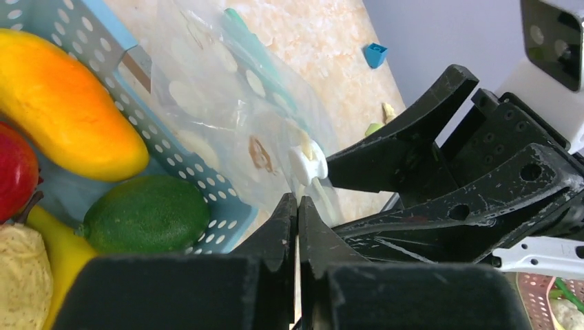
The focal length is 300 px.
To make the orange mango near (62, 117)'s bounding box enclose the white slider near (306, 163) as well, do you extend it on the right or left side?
right
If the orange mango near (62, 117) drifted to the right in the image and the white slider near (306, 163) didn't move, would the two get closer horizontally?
yes
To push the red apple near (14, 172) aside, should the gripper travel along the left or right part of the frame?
left
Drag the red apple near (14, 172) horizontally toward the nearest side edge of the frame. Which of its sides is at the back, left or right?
right
